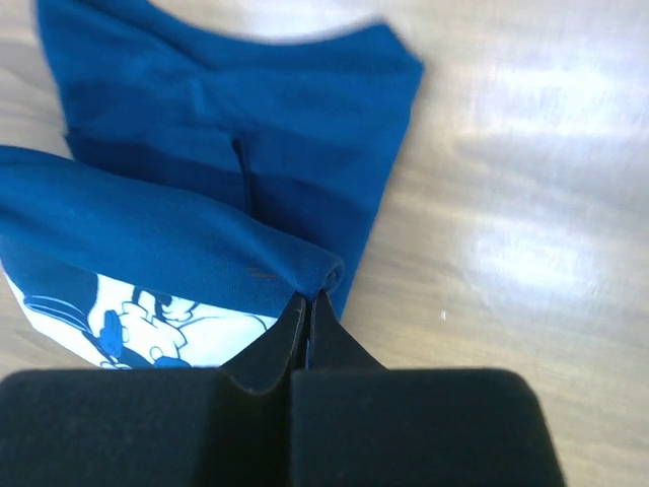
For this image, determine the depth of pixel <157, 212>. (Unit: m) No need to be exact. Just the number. 0.15
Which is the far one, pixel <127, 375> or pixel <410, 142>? pixel <410, 142>
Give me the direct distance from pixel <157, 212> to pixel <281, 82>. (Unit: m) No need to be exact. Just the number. 0.09
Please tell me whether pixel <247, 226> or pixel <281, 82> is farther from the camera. pixel <281, 82>
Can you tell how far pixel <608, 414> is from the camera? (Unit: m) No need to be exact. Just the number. 0.22
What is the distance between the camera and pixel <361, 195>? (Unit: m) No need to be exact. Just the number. 0.20
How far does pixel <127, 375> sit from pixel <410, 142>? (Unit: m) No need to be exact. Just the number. 0.18
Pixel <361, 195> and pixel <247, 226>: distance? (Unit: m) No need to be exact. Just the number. 0.07
